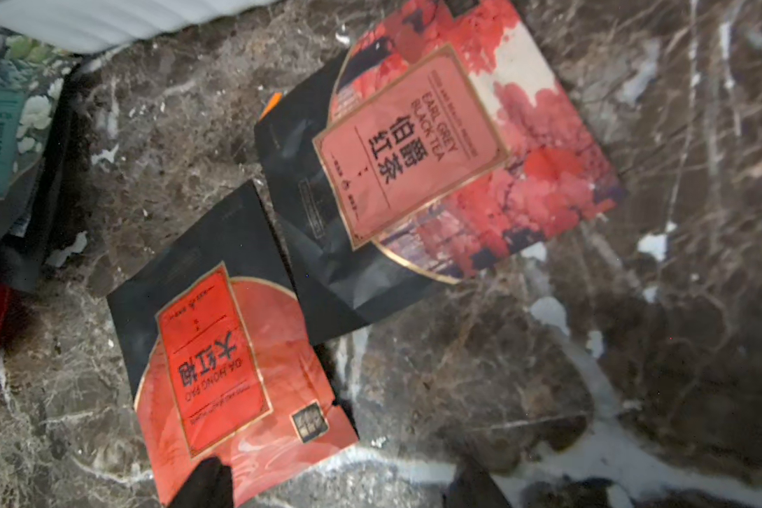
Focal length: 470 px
(1) Is the orange tea bag located at x=240, y=371 located on the left relative to the gripper in this image? Answer yes or no.
Solution: yes
(2) Is the green tea bag located at x=16, y=115 located on the left relative to the gripper in this image? Answer yes or no.
Solution: yes
(3) Along the gripper's pointing direction, would the orange tea bag located at x=240, y=371 lie beyond a 3 in advance? Answer yes or no.
Solution: no
(4) Along the approach vector, what's the offset from the TCP to the green tea bag located at x=16, y=115? Use inches. Number only.
Solution: 5.9
(5) I'd like to know the vertical offset, gripper frame, from my fingers' line to the green tea bag located at x=16, y=115. Use inches. Number only. Count down as positive.
Solution: -1.0
